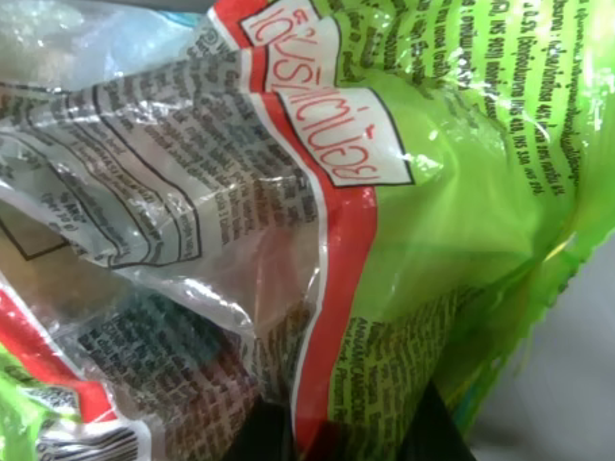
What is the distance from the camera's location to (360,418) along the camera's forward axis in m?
0.067

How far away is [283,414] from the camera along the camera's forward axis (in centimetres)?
6.9

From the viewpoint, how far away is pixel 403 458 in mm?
58

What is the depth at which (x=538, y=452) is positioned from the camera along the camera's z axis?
10.3 cm

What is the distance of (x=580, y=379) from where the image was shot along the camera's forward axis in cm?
9.9

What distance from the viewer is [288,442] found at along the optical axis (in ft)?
0.206

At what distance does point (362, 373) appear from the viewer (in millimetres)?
71

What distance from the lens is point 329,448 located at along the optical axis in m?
0.070

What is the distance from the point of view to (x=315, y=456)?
67 millimetres
